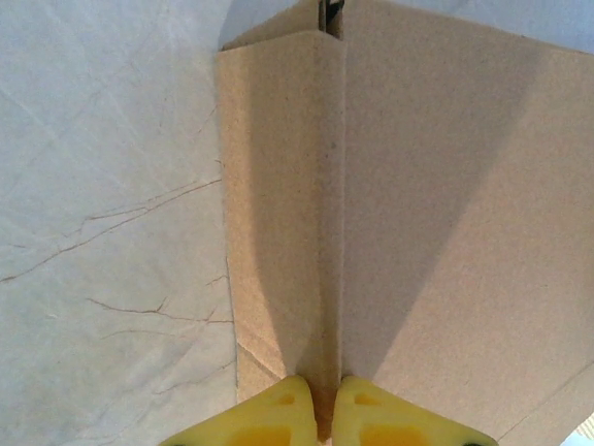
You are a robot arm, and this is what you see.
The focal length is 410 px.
The cardboard seen at (439, 176): left or right of the hand? Answer: Looks like right.
Estimate the camera's range to the cardboard seen at (439, 176). In cm, please. Answer: It's about 9.5 cm away.
How much up-down offset separates the cardboard seen at (439, 176) from the TCP's approach line in the tool frame? In cm, please. Answer: Around 4.6 cm up, I think.
